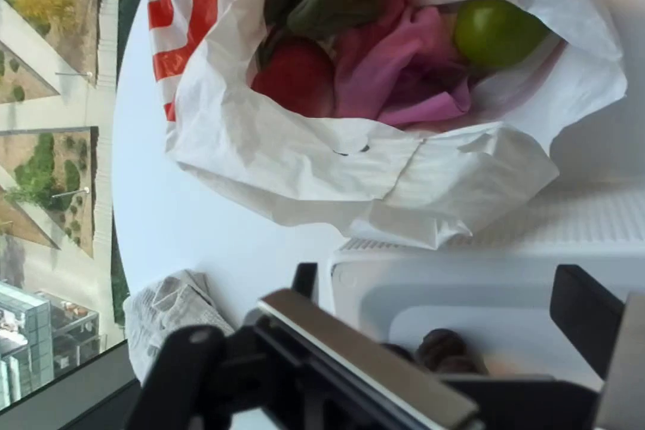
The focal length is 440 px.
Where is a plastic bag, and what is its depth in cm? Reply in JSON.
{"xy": [409, 187], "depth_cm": 24.0}
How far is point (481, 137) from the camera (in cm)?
24.2
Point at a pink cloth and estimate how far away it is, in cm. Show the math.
Pixel: (401, 85)
Edge pixels: (336, 62), (460, 62)
Span in the image = 460 - 336 = 124 px
Real span ~ 10.3 cm
Depth = focal length * real span / span in the image = 440 * 10.3 / 124 = 36.5 cm
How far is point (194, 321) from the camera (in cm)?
58.4
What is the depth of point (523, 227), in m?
0.291
